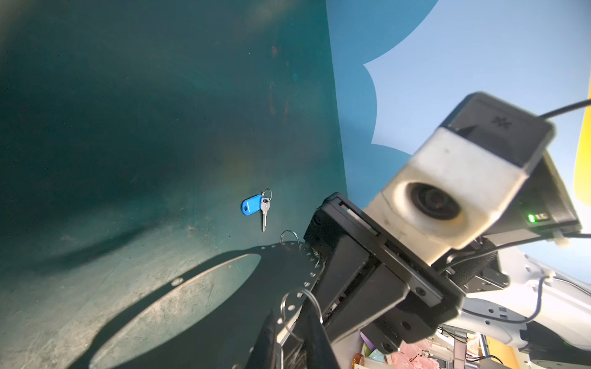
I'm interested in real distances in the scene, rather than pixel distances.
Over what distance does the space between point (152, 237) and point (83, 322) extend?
77mm

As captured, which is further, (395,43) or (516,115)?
(395,43)

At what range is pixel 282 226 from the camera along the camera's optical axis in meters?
0.385

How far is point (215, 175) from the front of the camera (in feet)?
0.881

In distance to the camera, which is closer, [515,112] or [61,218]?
[515,112]

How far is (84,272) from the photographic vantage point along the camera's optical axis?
166 millimetres

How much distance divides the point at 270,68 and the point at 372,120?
396mm

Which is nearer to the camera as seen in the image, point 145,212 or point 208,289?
point 145,212

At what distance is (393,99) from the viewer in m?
0.594

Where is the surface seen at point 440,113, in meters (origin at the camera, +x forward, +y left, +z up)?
(0.551, -0.398, 0.229)

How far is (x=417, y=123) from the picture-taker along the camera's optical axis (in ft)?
1.906

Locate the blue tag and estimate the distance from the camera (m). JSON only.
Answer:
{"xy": [255, 206], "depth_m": 0.327}

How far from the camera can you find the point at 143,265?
0.200 meters

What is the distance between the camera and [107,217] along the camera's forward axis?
179mm

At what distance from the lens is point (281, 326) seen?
10.7cm

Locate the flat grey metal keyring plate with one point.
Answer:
(278, 263)

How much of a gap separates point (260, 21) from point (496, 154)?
0.406m

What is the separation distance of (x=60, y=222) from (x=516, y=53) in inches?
31.30

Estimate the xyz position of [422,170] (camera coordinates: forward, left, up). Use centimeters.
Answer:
(6.5, -4.2, 1.0)

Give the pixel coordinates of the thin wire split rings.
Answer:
(289, 237)
